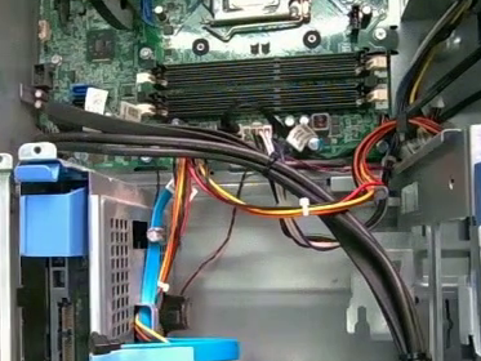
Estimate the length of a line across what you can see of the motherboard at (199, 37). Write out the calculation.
Real size ≈ 24.5 cm
Edge pixels: (39, 37), (395, 37)
Size in the image = 395 - 39 = 356 px
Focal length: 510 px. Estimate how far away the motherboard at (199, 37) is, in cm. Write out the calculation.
Distance = focal length * real size / size in the image = 510 * 24.5 / 356 = 35.1 cm
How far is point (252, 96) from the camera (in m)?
0.335
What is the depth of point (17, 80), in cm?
34.3
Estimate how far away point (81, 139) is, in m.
0.289
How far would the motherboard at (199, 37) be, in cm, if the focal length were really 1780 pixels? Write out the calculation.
Distance = focal length * real size / size in the image = 1780 * 24.5 / 356 = 122.5 cm
